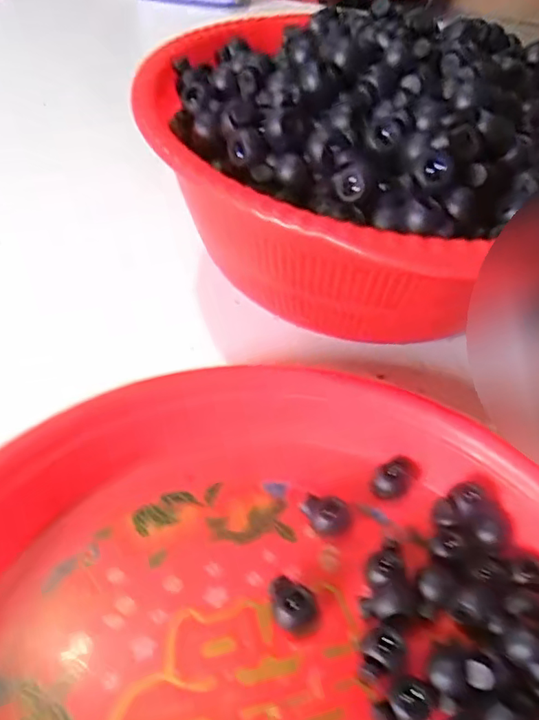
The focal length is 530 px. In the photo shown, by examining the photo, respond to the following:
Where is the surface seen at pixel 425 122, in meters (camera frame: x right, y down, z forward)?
(0.061, -0.088, 0.229)

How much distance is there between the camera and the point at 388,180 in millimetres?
220

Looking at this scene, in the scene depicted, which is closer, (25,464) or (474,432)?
(25,464)

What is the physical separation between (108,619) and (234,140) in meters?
0.188

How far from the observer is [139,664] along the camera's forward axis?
0.159 metres

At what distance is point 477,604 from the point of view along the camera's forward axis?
170 mm

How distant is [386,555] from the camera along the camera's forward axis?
0.185 metres

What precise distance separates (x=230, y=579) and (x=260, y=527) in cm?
2.5

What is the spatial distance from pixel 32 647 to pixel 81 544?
0.127 feet

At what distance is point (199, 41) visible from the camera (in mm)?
316

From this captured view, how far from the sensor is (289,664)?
0.161 m

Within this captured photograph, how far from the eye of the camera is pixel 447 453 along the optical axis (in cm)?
21.4

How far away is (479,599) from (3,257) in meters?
0.622

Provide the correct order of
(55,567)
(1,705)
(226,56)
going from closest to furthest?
1. (1,705)
2. (55,567)
3. (226,56)

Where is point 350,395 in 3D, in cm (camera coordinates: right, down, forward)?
(3.4, 1.8, 22.4)

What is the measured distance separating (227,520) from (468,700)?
0.103 meters

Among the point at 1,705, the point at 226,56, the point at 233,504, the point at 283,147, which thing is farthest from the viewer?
the point at 226,56

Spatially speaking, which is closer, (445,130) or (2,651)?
(2,651)

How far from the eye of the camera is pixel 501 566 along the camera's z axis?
0.614ft

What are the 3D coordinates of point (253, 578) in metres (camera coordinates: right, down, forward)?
(-0.006, 0.082, 0.183)

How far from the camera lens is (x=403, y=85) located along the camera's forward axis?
23.4 centimetres

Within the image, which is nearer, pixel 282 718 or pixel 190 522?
pixel 282 718

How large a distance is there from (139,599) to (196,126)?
0.196m
